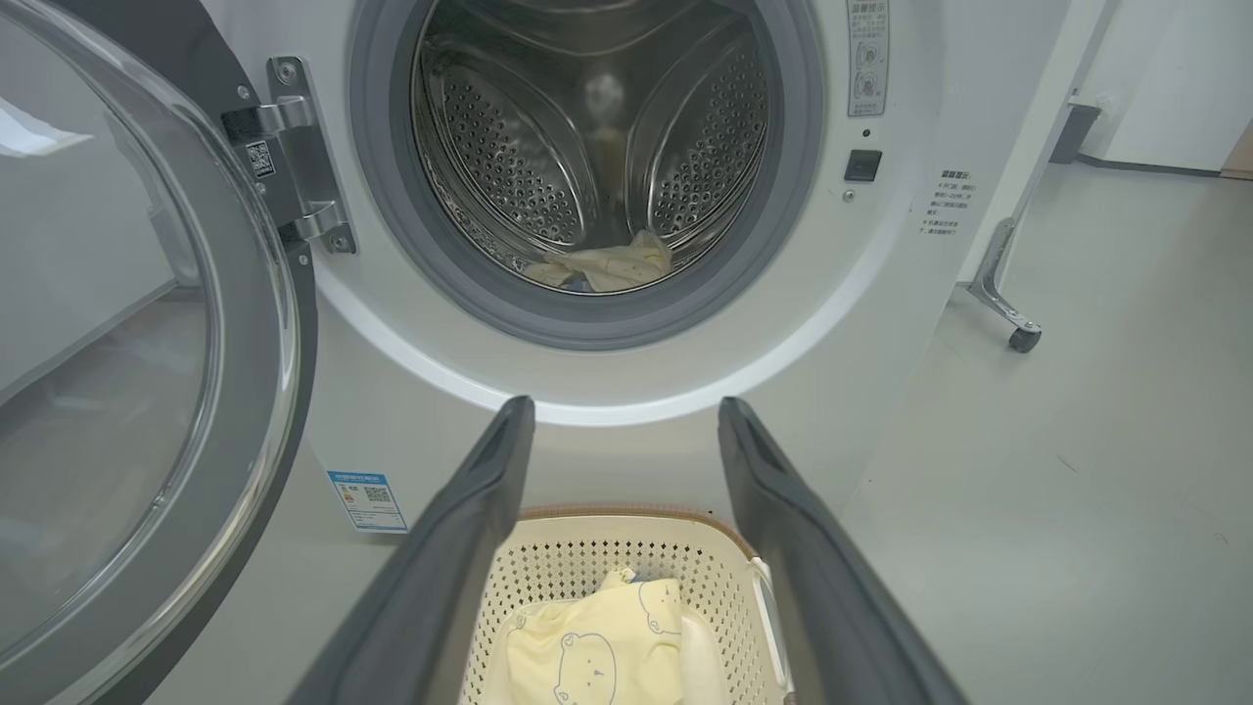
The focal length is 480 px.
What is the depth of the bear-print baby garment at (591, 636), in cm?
51.6
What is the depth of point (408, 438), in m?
0.49
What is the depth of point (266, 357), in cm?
24.7
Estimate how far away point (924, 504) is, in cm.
67.4
